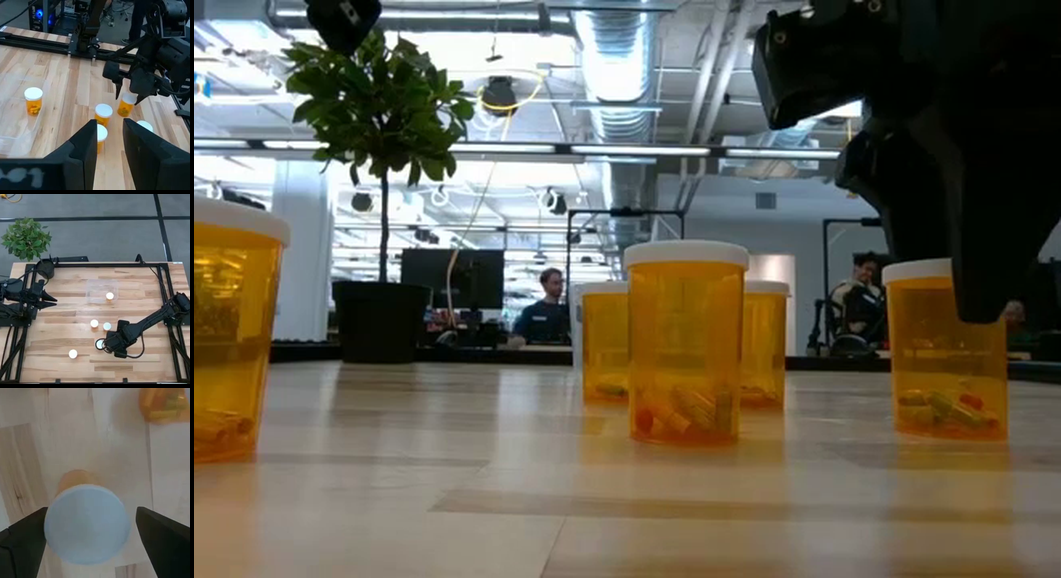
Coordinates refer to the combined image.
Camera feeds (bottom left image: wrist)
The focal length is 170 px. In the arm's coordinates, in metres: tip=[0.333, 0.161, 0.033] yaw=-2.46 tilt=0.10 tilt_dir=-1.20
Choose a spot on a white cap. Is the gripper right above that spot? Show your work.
White cap: at (86, 523)
Spot straight below the gripper: (93, 513)
Gap right in the image: about -0.006 m
Gap up in the image: about 0.005 m (measured in the arm's xy plane; from this camera angle, the point appears below the landing spot)
Image right, in the arm's axes = (cos(yaw), sin(yaw)) = (cos(-2.46), sin(-2.46)) = (-0.777, -0.630)
Image up, in the arm's axes = (-sin(yaw), cos(yaw)) = (0.630, -0.777)
Move = gap right * image right + gap up * image up = -0.006 * (-0.777, -0.630) + 0.005 * (0.630, -0.777) = (0.008, 0.000) m
New position = tip + move = (0.333, 0.161) + (0.008, 0.000) = (0.341, 0.161) m
Distance to move = sqrt(0.008^2 + 0.000^2) = 0.008 m
Lined up (within 0.02 m)? 0.008 < 0.02, so yes
